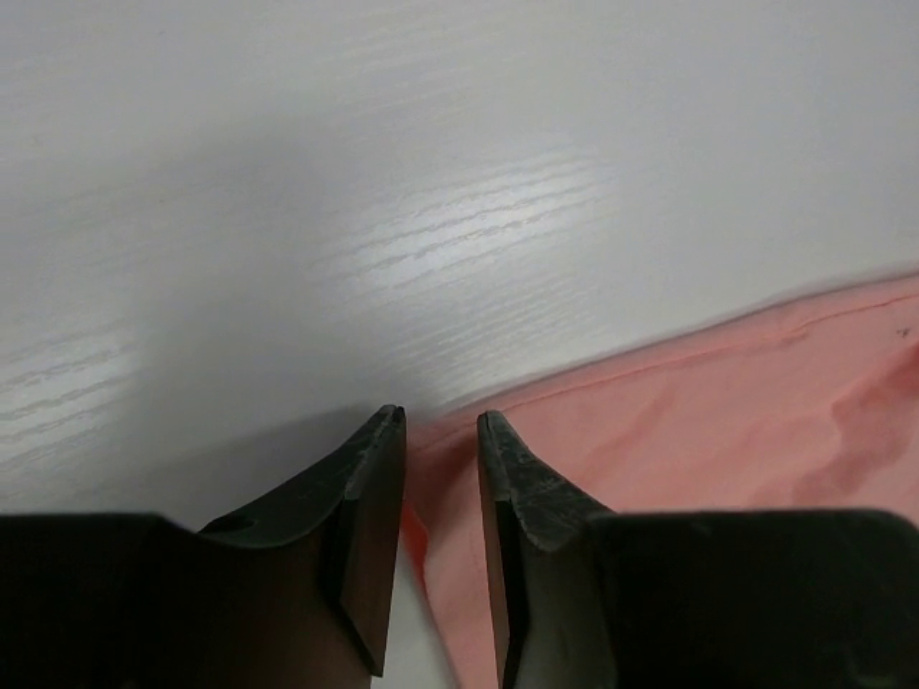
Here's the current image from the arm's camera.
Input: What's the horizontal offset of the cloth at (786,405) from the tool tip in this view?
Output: Roughly 13.6 cm right.
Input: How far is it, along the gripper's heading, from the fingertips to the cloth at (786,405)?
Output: Around 4.3 cm forward.
